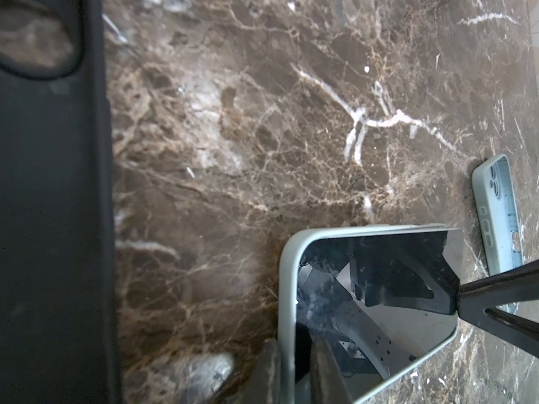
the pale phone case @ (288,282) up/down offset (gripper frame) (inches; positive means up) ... 1.0
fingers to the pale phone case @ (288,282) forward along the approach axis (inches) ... 0.4
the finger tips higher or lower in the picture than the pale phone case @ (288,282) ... lower
